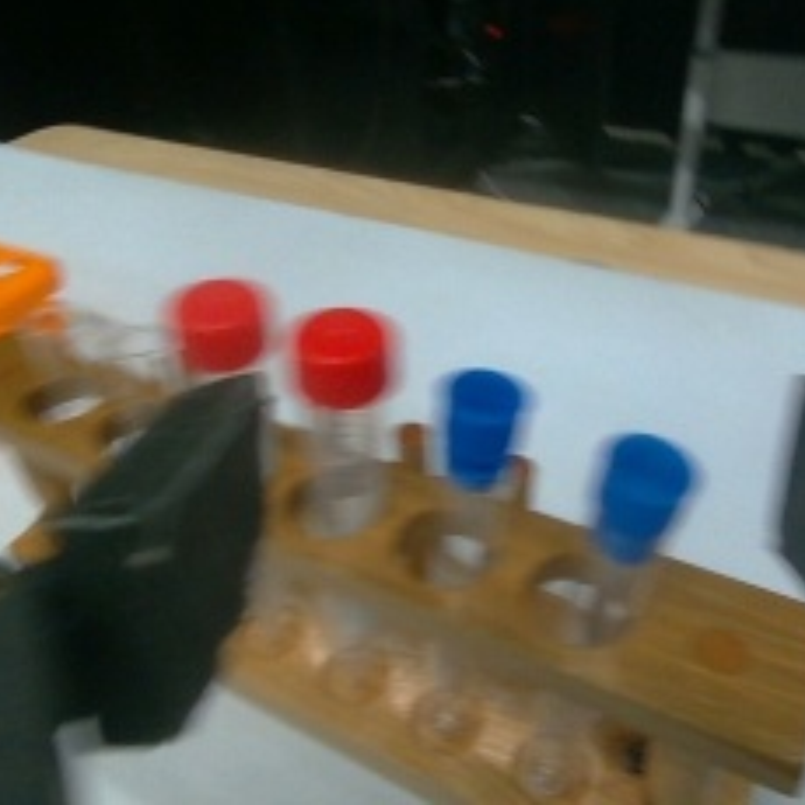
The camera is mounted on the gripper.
The length of the blue cap at pixel <652, 477> is what? (in m) Round it. Leave out the unit.
Answer:
0.02
How far back from the lens is the red cap at pixel <341, 341>? (in m) Round it. Leave out the unit.
Answer:
0.14
Would a 0.03 m slot accommodate the red cap at pixel <341, 341> widthwise?
Answer:
yes
